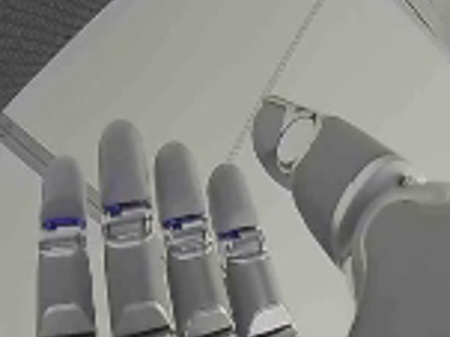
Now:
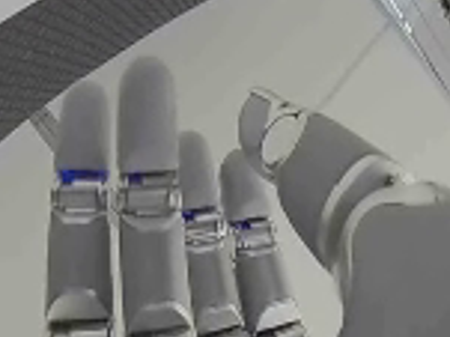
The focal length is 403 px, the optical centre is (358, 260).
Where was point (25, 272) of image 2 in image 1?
[11, 288]
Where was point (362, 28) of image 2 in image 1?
out of view
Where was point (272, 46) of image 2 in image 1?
[229, 1]
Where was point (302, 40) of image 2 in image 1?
out of view
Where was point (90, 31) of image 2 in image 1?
[23, 37]
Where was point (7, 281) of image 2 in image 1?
out of view
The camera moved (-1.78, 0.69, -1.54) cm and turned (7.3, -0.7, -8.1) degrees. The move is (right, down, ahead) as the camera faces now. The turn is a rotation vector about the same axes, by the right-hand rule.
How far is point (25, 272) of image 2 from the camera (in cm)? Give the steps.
In image 1: (11, 288)
Lens distortion: too large to triangulate
Depth ≈ 63.3 cm
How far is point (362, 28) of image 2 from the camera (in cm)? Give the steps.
In image 1: out of view, so can't triangulate
Depth ≈ 104.8 cm
